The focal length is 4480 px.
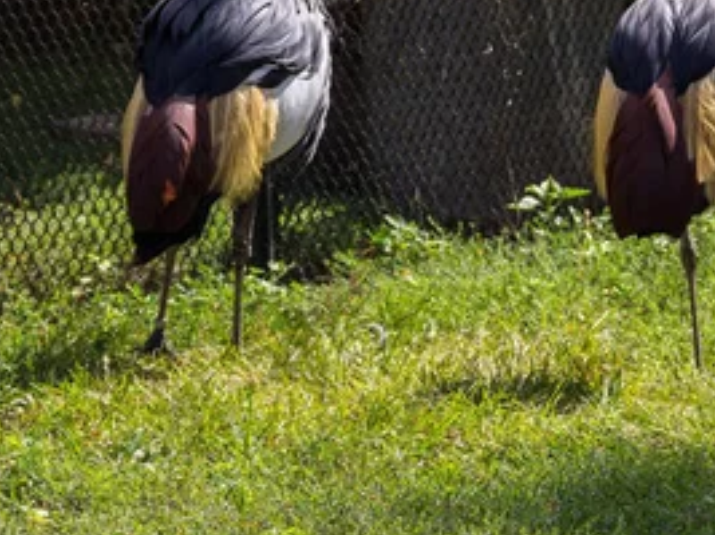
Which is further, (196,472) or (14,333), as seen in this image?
(14,333)

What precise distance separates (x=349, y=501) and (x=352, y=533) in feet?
1.32

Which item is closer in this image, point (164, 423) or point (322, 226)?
point (164, 423)

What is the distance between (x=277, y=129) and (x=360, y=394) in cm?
141

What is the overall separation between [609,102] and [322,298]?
1.62 metres

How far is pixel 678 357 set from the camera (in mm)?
13480

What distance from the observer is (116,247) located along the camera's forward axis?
15554 millimetres

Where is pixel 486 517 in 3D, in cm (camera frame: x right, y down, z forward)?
(31, 60, 1079)

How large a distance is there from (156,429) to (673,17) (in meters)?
2.40

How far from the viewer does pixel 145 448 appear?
11908mm

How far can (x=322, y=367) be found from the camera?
13.1m

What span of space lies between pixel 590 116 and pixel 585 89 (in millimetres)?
105

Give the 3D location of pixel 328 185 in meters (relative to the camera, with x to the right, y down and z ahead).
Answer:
(-0.11, -0.31, 16.77)

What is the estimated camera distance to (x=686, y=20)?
13558mm

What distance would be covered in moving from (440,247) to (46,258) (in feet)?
4.56

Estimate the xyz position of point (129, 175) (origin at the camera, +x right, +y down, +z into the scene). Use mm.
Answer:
(-659, -268, 12984)

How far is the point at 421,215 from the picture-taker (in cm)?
1670

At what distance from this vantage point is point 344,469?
11533 mm

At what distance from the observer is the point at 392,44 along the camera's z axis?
1681 cm

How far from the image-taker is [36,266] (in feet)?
49.6

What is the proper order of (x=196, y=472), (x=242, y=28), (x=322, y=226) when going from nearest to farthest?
(x=196, y=472), (x=242, y=28), (x=322, y=226)

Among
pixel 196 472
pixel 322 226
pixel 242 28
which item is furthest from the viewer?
pixel 322 226
